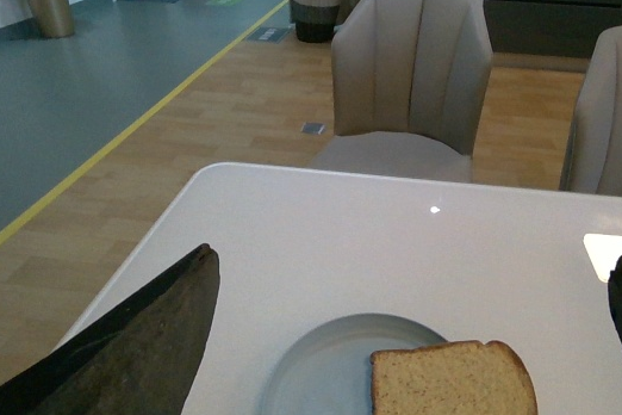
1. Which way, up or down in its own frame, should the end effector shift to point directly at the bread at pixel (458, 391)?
It's down.
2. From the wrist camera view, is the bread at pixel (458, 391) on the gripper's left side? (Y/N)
N
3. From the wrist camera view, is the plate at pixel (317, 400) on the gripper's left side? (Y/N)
Y
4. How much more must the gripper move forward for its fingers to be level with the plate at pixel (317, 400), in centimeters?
I'd say 19.4 centimeters.
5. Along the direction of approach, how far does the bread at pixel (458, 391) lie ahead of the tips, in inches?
7.1 inches along the approach axis.
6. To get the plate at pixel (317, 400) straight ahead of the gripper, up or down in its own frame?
The gripper should go down.
